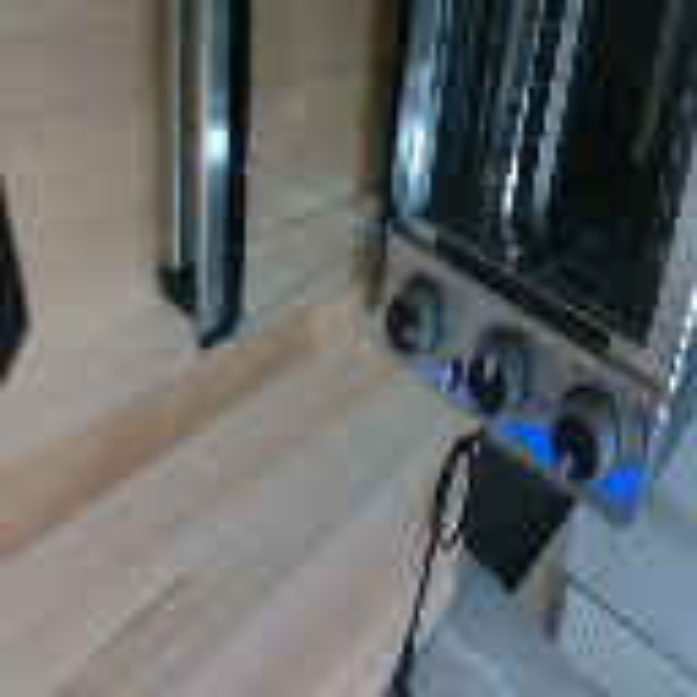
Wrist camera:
Prompt: How far back from the lens is the spot at column 209, row 579? Answer in m.
Response: 0.460 metres

Prompt: the depth at the oven seen at column 547, row 166? Answer in m.
Response: 0.415 metres

Prompt: hey which is further back, the spot at column 171, row 667 or the spot at column 280, row 672
Response: The spot at column 280, row 672

Prompt: Is the distance from the camera to the spot at column 84, row 514 greater than the distance to the spot at column 492, row 656?
Response: No

Prompt: The oven seen at column 547, row 166 and the spot at column 422, row 454: distance? Answer in m.
Response: 0.307 metres

Prompt: Report the depth value at the spot at column 422, row 454. Answer in m.
Response: 0.670 metres

